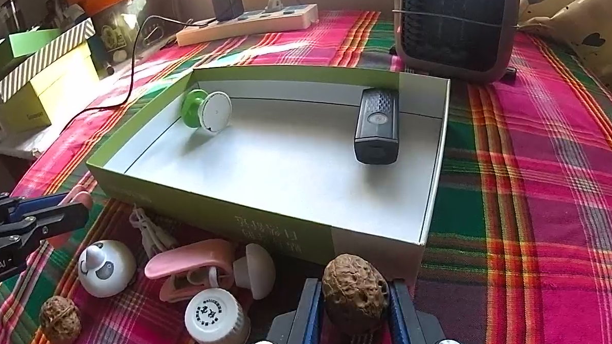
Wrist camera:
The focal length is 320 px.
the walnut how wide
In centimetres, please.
2.2
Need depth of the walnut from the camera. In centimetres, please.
10.4
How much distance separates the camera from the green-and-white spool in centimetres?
21.9
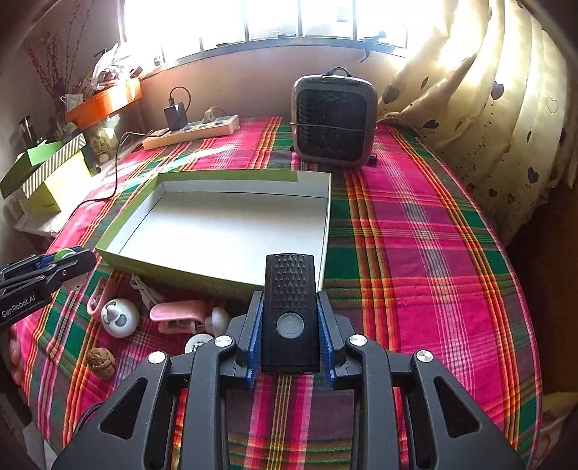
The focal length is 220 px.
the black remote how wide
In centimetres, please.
2.6
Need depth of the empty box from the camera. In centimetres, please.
15.8
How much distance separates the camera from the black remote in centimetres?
10.4
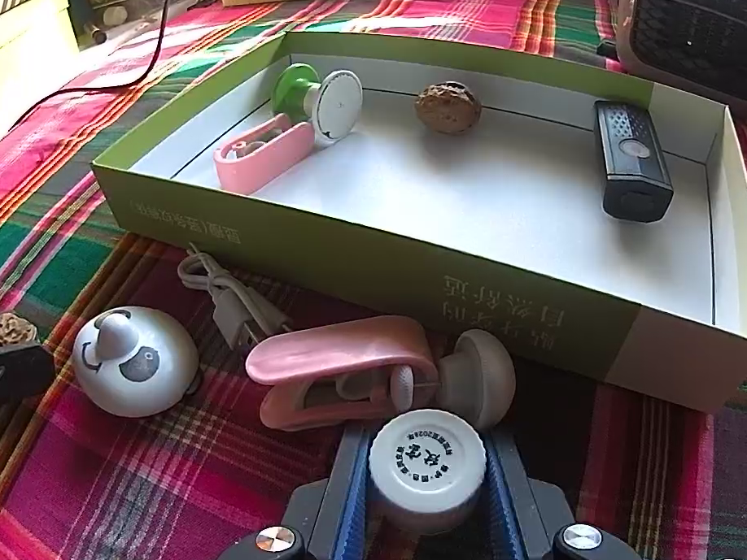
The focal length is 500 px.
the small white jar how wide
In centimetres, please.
2.6
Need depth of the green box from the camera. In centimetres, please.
13.8
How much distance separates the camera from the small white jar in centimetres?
10.5
